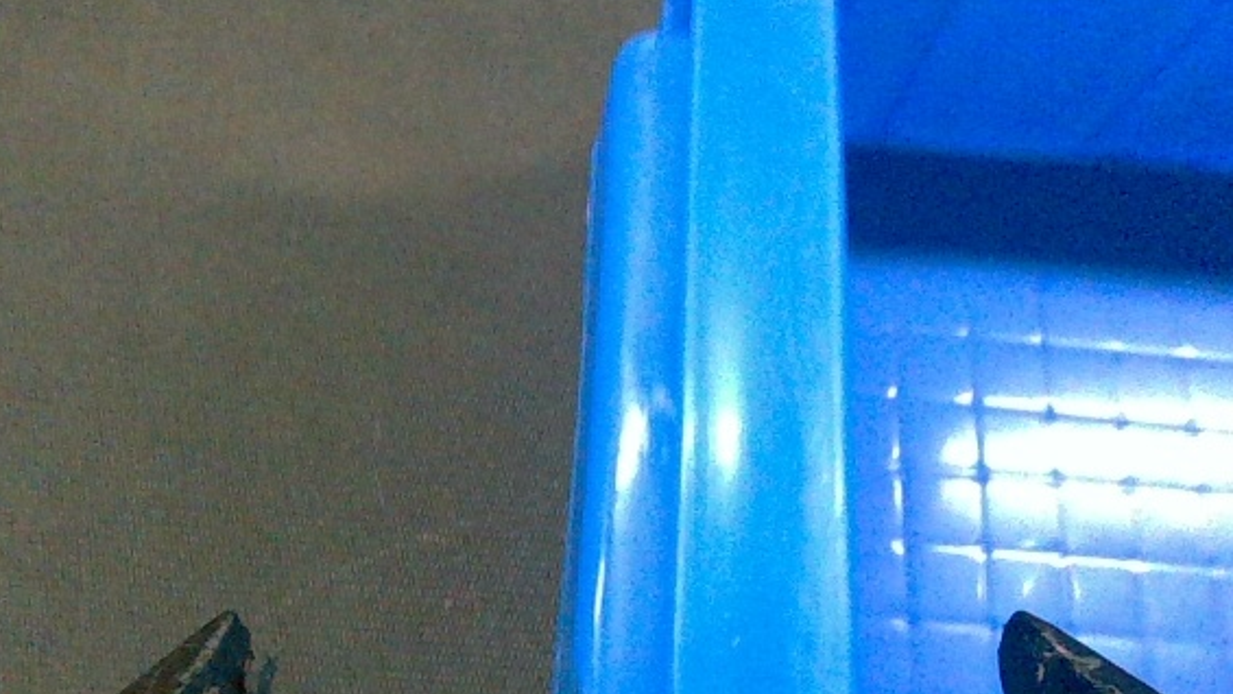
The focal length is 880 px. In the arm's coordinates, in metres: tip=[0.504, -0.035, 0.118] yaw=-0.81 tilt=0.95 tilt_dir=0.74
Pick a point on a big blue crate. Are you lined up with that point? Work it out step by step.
Big blue crate: at (950, 431)
Spot straight below the gripper: (633, 648)
Offset right in the image ≈ 0.107 m
Offset up in the image ≈ 0.085 m
Image right, in the arm's axes = (cos(yaw), sin(yaw)) = (cos(-0.81), sin(-0.81)) = (0.689, -0.724)
Image up, in the arm's axes = (-sin(yaw), cos(yaw)) = (0.724, 0.689)
Move = offset right · image right + offset up · image up = 0.107 · (0.689, -0.724) + 0.085 · (0.724, 0.689) = (0.135, -0.019) m
New position = tip + move = (0.504, -0.035) + (0.135, -0.019) = (0.639, -0.054) m
Length of the move = √(0.135² + (-0.019)²) = 0.136 m
Lined up (within 0.02 m)? 0.136 ≥ 0.02, so no
